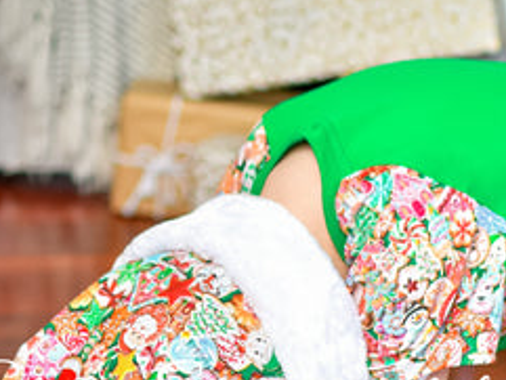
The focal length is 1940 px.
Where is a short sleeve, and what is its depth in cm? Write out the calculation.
Location: (420, 276)
Opposite edges: (404, 169), (437, 370)
Size in the image = √((437 - 404)² + (370 - 169)²) = 204 px
Actual size ≈ 13.2 cm
Depth = focal length · actual size / size in the image = 1940 · 13.2 / 204 = 125.5 cm
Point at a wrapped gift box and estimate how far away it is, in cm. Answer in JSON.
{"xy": [336, 9], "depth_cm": 216.3}
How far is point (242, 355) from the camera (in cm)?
125.7
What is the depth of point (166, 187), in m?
2.315
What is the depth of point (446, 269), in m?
1.246
